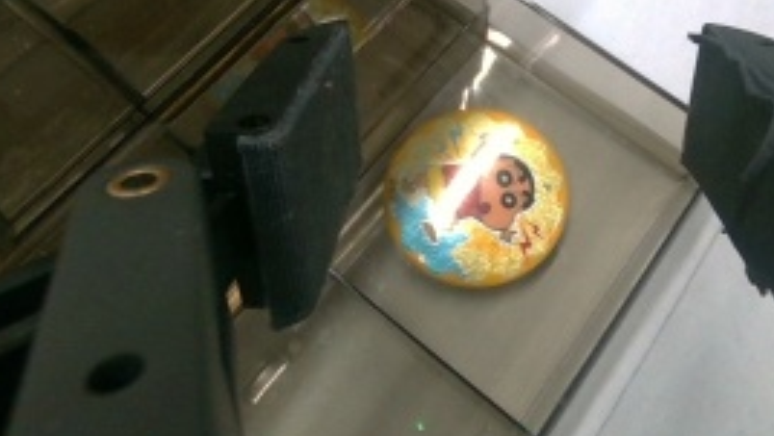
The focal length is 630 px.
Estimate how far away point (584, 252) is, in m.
0.148
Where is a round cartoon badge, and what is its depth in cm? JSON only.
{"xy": [475, 180], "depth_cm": 14.9}
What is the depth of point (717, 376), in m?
0.138
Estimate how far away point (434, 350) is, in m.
0.139
